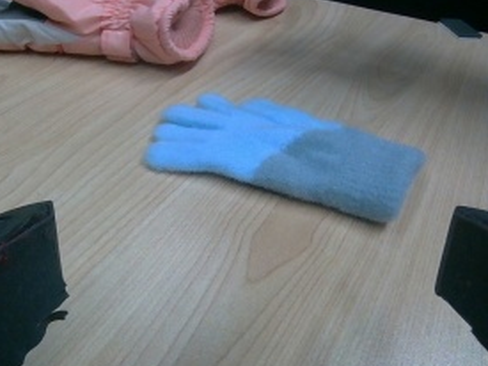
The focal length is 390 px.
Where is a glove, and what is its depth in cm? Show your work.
Pixel: (258, 143)
Edge pixels: (162, 123), (413, 182)
Span in pixels = √((413 - 162)² + (182 - 123)²) = 258 px
Physical span ≈ 12.9 cm
Depth = focal length · physical span / span in pixels = 390 · 12.9 / 258 = 19.5 cm
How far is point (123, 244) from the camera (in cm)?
15.8
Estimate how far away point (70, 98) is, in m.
0.243
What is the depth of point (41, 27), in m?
0.266
